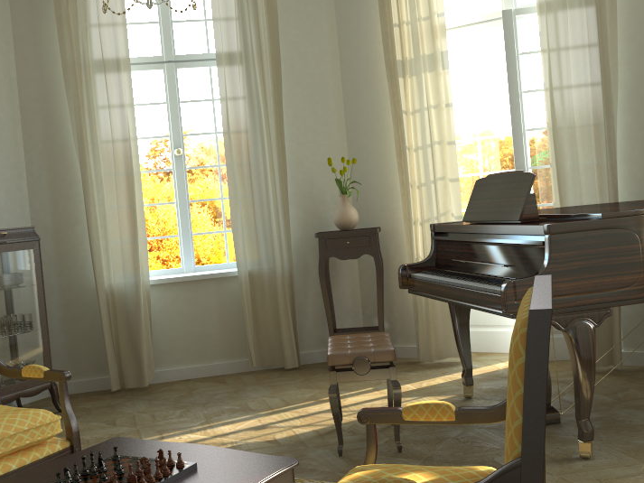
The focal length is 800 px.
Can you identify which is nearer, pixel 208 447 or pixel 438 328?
pixel 208 447

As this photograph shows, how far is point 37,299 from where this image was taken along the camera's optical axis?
5.68 meters

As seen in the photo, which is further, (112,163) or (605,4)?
(112,163)

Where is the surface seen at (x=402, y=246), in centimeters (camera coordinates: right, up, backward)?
(67, -4, -675)

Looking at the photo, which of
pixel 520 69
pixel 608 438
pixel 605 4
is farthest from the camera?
pixel 520 69

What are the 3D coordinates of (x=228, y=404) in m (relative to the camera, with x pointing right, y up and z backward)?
(-0.67, -1.15, -5.67)

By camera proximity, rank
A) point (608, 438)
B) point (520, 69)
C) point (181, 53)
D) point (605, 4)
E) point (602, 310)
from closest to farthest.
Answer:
point (602, 310) < point (608, 438) < point (605, 4) < point (520, 69) < point (181, 53)

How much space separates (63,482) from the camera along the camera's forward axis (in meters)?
2.59

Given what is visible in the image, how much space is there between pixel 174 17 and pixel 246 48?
2.71 ft

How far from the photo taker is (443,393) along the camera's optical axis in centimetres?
551

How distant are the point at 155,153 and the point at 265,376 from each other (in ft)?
6.98

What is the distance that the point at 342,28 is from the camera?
6.86 meters

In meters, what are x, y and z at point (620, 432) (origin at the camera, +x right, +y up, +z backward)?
(1.57, -1.01, -4.37)

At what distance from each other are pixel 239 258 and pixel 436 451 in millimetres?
2775

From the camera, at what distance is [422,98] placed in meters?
6.37

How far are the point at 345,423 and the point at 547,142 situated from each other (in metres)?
2.74

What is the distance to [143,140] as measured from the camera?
683 centimetres

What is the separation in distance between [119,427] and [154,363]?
136 centimetres

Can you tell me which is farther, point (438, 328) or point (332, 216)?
point (332, 216)

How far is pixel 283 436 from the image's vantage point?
187 inches

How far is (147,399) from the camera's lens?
19.7ft

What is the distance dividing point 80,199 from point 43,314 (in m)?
1.11

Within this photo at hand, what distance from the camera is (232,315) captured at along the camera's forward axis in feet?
22.1
